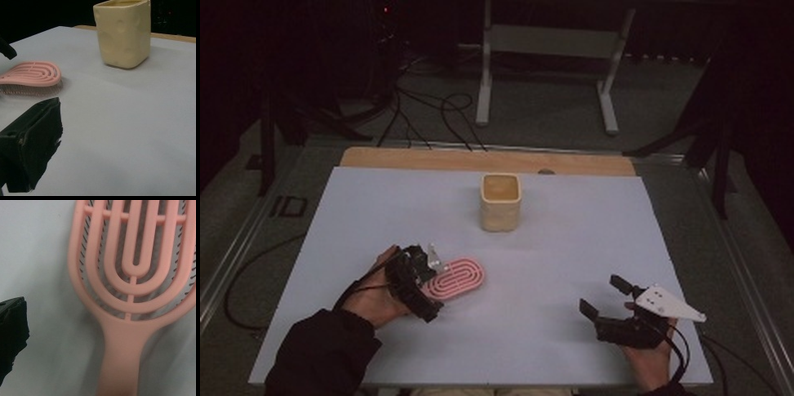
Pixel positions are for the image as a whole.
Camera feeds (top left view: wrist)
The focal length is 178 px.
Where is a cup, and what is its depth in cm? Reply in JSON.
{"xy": [122, 32], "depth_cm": 29.1}
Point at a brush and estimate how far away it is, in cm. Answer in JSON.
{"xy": [28, 77], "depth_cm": 29.0}
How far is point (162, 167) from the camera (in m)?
0.171
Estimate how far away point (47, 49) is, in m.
0.485
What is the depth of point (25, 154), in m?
0.061
